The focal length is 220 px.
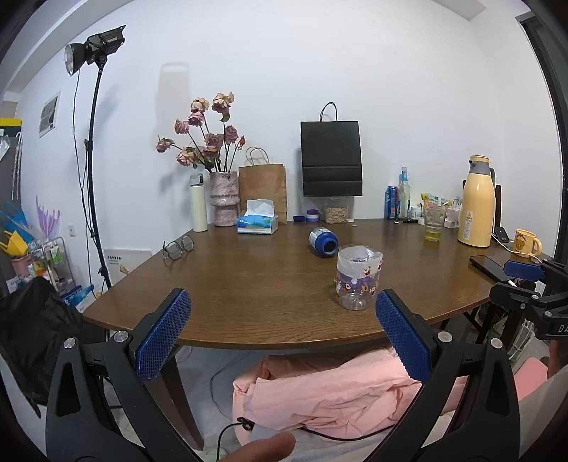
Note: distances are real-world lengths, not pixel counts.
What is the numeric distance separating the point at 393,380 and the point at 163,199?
3.932 ft

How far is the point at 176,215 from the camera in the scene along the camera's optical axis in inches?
41.90

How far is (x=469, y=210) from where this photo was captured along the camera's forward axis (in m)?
0.560

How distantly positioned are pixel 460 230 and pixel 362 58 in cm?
99.3

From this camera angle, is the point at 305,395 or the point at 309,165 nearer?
the point at 305,395

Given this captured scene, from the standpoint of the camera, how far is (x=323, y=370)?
13.85 inches

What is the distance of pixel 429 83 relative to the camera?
88.8cm

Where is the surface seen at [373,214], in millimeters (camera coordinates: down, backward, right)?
(-61, -1077, 473)

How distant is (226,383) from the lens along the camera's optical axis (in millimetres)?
658

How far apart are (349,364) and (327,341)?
101 mm

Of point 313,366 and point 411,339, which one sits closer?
point 411,339

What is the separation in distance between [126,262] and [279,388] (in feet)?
4.300

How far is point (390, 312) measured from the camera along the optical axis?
90 mm

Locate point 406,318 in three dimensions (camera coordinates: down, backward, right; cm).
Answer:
(3.9, -7.6, 5.2)

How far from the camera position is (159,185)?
1026mm

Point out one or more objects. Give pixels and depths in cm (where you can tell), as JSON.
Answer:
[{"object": "clear plastic cup", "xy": [358, 276]}, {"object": "flower vase", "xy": [222, 195], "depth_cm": 91.9}, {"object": "brown table", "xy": [248, 284], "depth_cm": 43.2}, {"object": "tissue box", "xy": [257, 220], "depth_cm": 81.2}, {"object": "blue bottle", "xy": [323, 242], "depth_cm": 55.3}]

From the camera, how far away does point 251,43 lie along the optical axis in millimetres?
852

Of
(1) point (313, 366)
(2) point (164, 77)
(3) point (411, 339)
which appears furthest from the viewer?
(2) point (164, 77)
